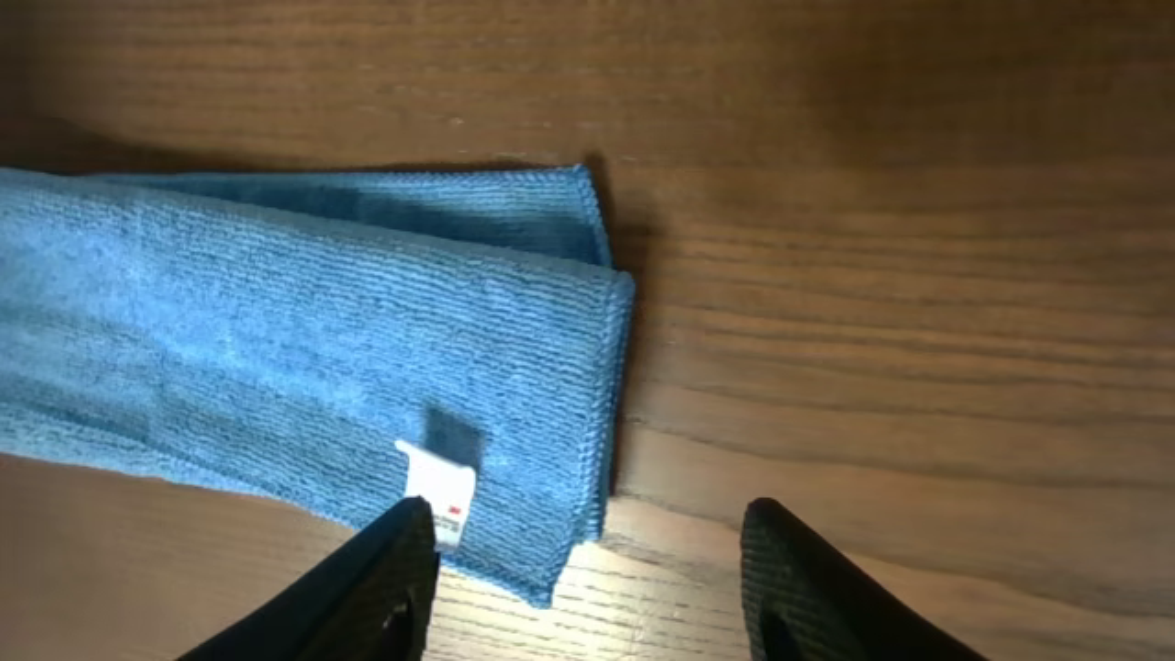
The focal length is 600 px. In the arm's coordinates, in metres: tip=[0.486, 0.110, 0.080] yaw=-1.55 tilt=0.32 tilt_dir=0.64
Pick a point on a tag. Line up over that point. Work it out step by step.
Tag: at (443, 480)
Spot straight below the gripper: (638, 394)
Error right in the picture ≈ -0.056 m
Error up in the picture ≈ -0.024 m
Picture right, in the arm's axes = (cos(yaw), sin(yaw)) = (cos(-1.55), sin(-1.55)) = (0.021, -1.000)
Picture up, in the arm's axes = (-sin(yaw), cos(yaw)) = (1.000, 0.021)
Move = error right · picture right + error up · picture up = -0.056 · (0.021, -1.000) + (-0.024) · (1.000, 0.021) = (-0.025, 0.055) m
Goal = tip + move = (0.486, 0.110) + (-0.025, 0.055) = (0.461, 0.165) m
Length of the move = √((-0.025)² + 0.055²) = 0.060 m
Lined up already (within 0.02 m)? 0.060 ≥ 0.02, so no
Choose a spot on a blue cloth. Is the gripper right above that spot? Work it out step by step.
Blue cloth: at (263, 322)
Spot straight below the gripper: (638, 394)
Error right in the picture ≈ -0.113 m
Error up in the picture ≈ 0.021 m
Picture right, in the arm's axes = (cos(yaw), sin(yaw)) = (cos(-1.55), sin(-1.55)) = (0.021, -1.000)
Picture up, in the arm's axes = (-sin(yaw), cos(yaw)) = (1.000, 0.021)
Move = error right · picture right + error up · picture up = -0.113 · (0.021, -1.000) + 0.021 · (1.000, 0.021) = (0.019, 0.113) m
Goal = tip + move = (0.486, 0.110) + (0.019, 0.113) = (0.505, 0.223) m
Length of the move = √(0.019² + 0.113²) = 0.115 m
Lined up (within 0.02 m)? 0.115 ≥ 0.02, so no
